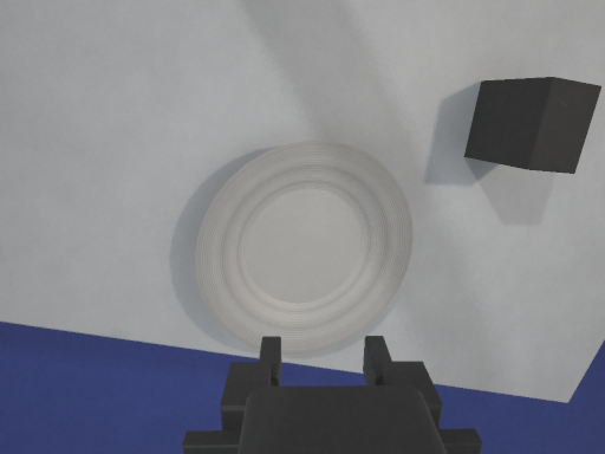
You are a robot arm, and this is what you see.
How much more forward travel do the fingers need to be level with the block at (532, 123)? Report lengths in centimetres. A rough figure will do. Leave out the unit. 12
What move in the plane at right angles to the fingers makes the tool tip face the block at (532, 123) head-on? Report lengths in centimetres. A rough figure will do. right by 14 / up by 8
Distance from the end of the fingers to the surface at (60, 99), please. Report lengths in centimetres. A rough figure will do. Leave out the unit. 19
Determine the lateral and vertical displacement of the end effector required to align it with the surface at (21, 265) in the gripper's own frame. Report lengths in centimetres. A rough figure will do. left by 18 / up by 0
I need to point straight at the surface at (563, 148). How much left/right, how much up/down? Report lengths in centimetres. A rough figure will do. right by 16 / up by 7
